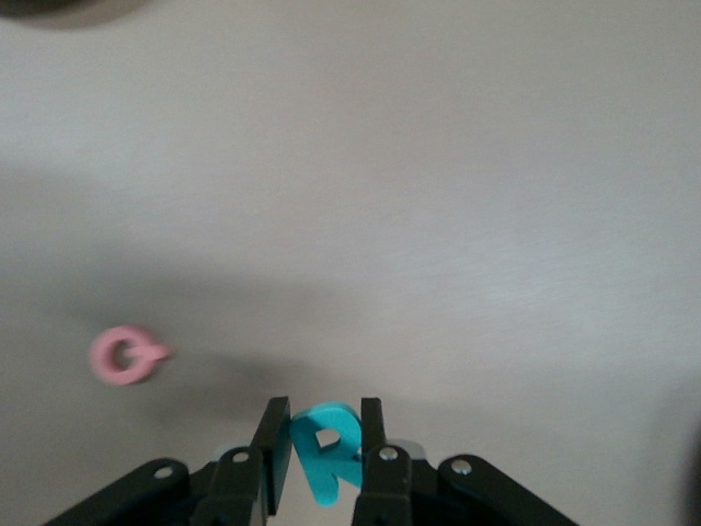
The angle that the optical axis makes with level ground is 86°.
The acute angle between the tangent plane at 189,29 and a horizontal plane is 0°.
